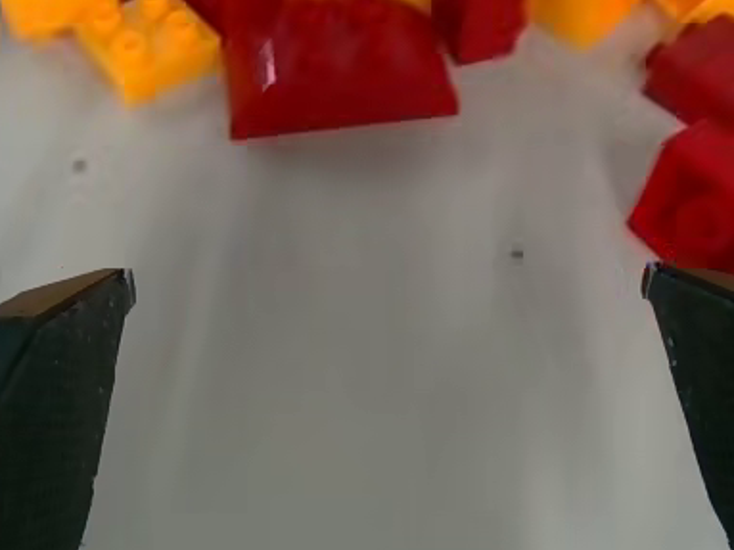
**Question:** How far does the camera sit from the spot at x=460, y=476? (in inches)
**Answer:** 5.9 inches.

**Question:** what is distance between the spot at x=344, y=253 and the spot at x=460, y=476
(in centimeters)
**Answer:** 5.9 centimeters.

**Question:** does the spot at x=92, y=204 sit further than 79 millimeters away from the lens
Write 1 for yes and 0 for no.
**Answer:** 1

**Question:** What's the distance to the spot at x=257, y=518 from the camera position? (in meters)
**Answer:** 0.146 meters.

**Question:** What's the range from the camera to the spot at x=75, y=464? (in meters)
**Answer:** 0.082 meters.

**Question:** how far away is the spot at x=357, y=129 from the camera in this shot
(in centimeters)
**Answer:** 20.3 centimeters.

